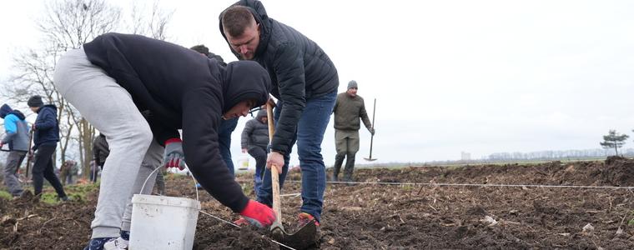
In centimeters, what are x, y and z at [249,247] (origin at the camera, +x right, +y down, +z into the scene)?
(-38, 71, 302)

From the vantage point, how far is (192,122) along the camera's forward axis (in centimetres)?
257

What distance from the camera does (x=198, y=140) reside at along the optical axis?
8.36 ft

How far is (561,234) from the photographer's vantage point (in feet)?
14.3

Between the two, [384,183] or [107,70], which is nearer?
[107,70]

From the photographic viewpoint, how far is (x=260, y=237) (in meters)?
3.07

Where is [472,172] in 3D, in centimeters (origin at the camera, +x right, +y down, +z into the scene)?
(383, 116, 1298)

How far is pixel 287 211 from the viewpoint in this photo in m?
5.94

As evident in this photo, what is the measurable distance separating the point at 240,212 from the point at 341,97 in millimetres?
9265

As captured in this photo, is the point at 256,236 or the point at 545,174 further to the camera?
the point at 545,174

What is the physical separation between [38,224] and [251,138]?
218 inches

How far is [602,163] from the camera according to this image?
10008 mm

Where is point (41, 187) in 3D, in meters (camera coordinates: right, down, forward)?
(-4.54, 1.04, 8.67)

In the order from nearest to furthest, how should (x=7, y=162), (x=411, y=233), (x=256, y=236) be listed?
(x=256, y=236) < (x=411, y=233) < (x=7, y=162)

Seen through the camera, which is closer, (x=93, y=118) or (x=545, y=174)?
(x=93, y=118)

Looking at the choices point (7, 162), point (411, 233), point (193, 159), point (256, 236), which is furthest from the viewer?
point (7, 162)

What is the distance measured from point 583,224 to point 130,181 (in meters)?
4.23

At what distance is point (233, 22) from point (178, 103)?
95 centimetres

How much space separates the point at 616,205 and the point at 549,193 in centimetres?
153

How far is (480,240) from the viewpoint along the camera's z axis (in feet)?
12.9

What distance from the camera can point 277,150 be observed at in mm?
4000

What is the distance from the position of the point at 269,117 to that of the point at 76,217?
2296 mm

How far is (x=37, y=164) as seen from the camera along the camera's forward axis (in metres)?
8.46
